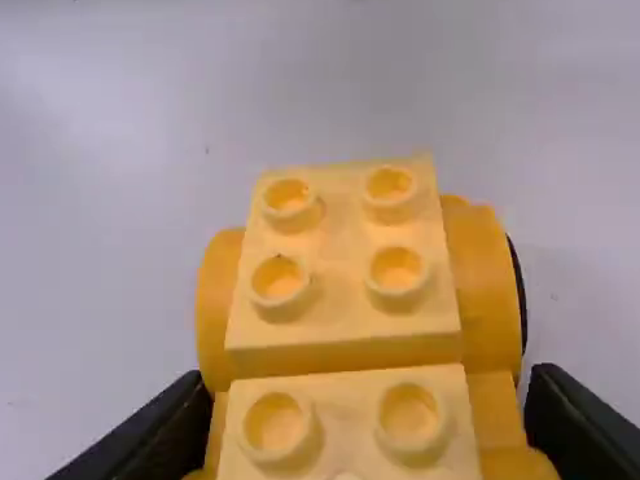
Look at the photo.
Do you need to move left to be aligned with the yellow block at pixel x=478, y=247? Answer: no
